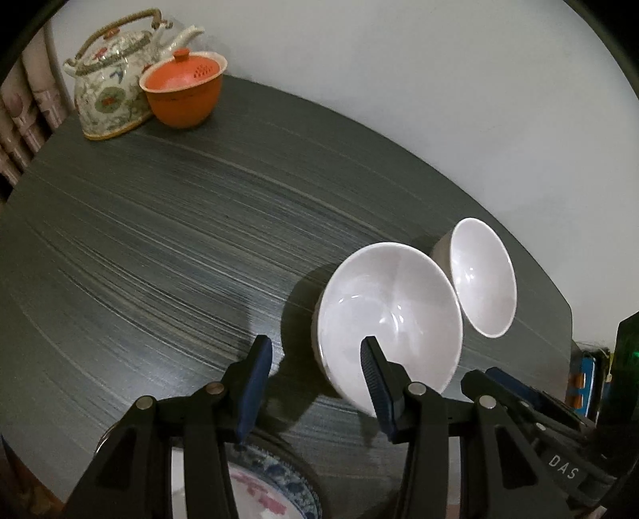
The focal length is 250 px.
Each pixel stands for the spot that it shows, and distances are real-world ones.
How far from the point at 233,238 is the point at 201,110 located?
147 mm

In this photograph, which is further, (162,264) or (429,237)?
(429,237)

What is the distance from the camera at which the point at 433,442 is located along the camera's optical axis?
49 millimetres

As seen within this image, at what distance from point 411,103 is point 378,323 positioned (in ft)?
0.846

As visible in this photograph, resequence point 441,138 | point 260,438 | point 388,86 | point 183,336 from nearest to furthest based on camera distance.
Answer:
1. point 260,438
2. point 183,336
3. point 388,86
4. point 441,138

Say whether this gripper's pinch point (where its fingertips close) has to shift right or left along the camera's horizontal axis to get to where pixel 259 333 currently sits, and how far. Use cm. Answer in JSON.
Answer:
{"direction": "left", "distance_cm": 4.1}

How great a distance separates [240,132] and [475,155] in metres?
0.297

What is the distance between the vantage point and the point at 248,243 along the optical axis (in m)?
0.193

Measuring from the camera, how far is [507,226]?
0.332 meters

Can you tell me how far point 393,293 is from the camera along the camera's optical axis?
0.624ft

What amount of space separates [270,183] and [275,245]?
62 millimetres

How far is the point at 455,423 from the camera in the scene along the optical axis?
6.0 centimetres

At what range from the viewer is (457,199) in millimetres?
292

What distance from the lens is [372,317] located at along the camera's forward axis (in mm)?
191

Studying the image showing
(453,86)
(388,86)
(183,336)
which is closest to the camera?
(183,336)

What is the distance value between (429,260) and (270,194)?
0.144 meters

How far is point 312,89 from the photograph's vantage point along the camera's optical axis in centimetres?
25.4

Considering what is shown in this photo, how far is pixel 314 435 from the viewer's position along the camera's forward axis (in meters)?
0.165

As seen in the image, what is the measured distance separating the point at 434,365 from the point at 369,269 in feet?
0.282

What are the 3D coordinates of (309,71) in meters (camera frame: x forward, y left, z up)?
(0.231, 0.008, 0.251)

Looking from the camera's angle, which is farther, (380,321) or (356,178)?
(356,178)

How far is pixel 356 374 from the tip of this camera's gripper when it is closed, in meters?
0.065

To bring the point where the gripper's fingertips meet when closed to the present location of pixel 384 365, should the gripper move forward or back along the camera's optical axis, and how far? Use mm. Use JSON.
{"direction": "back", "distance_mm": 42}

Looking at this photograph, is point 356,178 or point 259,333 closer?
point 259,333

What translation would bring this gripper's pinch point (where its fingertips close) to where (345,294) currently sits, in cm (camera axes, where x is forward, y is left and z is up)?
(5.4, -2.2, 1.9)

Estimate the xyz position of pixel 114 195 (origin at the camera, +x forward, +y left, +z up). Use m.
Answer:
(0.167, 0.190, 0.074)

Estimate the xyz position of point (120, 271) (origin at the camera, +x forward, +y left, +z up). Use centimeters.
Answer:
(15.5, 15.8, 0.2)
